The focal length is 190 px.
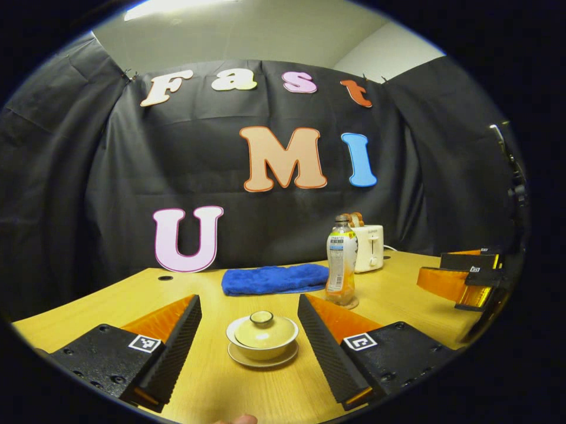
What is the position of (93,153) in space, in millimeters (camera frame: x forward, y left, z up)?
(430, 742, 285)

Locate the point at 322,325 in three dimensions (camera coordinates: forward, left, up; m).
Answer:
(0.092, -0.027, -0.075)

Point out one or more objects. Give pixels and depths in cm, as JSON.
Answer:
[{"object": "lidded teacup", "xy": [262, 335], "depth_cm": 15.6}]

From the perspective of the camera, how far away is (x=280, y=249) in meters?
0.744

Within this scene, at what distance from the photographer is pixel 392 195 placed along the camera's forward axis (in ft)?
2.635

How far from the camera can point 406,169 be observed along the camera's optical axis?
31.63 inches

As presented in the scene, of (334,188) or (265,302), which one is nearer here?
(265,302)

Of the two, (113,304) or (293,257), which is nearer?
(113,304)

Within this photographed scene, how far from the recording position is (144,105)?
0.624 metres

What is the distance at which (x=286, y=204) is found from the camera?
2.481 feet

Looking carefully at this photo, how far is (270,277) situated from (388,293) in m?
0.309

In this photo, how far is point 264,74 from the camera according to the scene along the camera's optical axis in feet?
2.659

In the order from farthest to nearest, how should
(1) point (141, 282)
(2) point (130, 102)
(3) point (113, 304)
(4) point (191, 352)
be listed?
1. (2) point (130, 102)
2. (1) point (141, 282)
3. (3) point (113, 304)
4. (4) point (191, 352)

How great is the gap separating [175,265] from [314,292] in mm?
504

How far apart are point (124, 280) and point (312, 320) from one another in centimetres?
59.6

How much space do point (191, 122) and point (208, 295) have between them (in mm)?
792

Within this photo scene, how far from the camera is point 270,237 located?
739mm

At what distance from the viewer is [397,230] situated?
0.799 m
